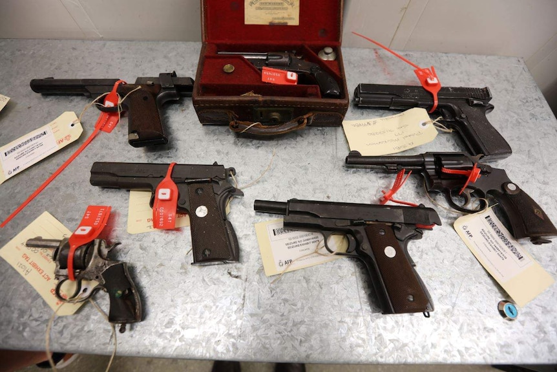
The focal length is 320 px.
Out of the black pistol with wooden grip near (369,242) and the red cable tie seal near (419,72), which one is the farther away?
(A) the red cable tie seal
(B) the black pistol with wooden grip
(A) the red cable tie seal
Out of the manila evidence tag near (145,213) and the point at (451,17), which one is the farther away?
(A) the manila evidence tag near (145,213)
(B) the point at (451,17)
(B) the point at (451,17)
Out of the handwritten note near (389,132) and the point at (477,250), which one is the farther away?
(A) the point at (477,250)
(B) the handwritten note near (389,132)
(B) the handwritten note near (389,132)
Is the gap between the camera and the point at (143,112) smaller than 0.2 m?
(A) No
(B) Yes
(A) No
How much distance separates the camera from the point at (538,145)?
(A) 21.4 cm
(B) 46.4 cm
(B) 46.4 cm
